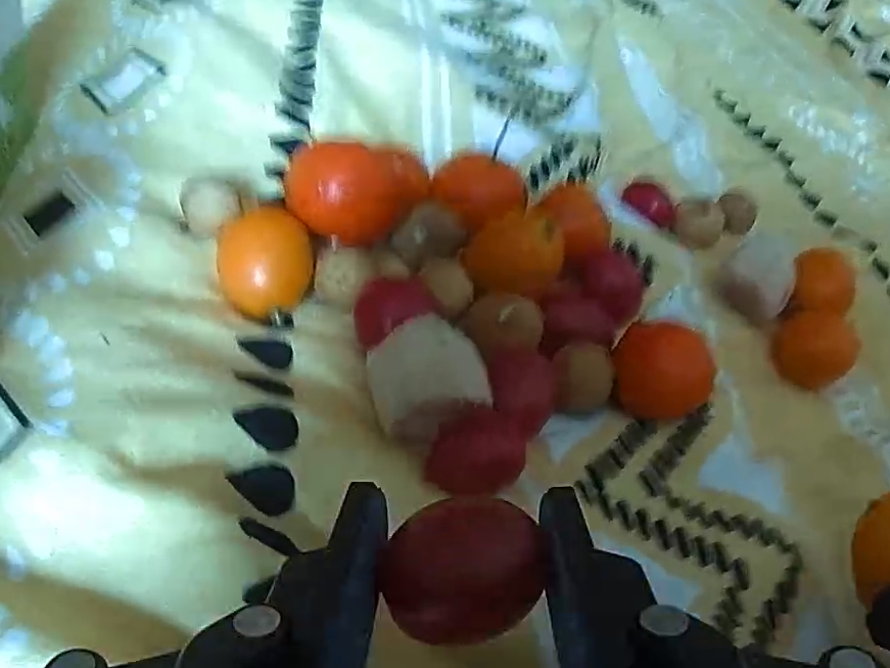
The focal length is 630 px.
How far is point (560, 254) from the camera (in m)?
0.229
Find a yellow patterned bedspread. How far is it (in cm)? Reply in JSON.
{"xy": [115, 455], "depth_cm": 13.5}
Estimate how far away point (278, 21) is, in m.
0.319
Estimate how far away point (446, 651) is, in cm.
13.9
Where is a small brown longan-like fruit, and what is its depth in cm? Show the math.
Location: (581, 367)
Opposite edges: (583, 342), (583, 413)
Span in pixels = 413 - 342 = 71 px
Physical span ≈ 2.4 cm
Depth = focal length * physical span / span in pixels = 630 * 2.4 / 71 = 21.3 cm
